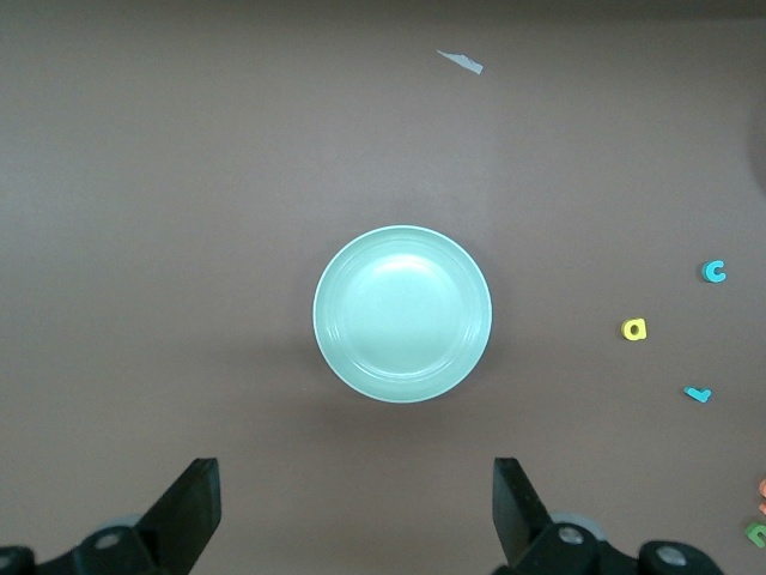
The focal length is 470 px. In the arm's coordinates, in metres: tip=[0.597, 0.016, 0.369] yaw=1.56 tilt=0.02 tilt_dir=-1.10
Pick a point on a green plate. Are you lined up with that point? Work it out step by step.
Green plate: pixel (402, 304)
Spot straight below the gripper: (385, 314)
Offset right in the image ≈ 0.021 m
Offset up in the image ≈ 0.011 m
Image right, in the arm's axes = (cos(yaw), sin(yaw)) = (cos(1.56), sin(1.56)) = (0.011, 1.000)
Image up, in the arm's axes = (-sin(yaw), cos(yaw)) = (-1.000, 0.011)
Move = offset right × image right + offset up × image up = 0.021 × (0.011, 1.000) + 0.011 × (-1.000, 0.011) = (-0.011, 0.021) m
Goal = tip + move = (0.597, 0.016) + (-0.011, 0.021) = (0.586, 0.037) m
Distance to move = √((-0.011)² + 0.021²) = 0.024 m
Lined up (within 0.02 m)? 0.024 ≥ 0.02, so no
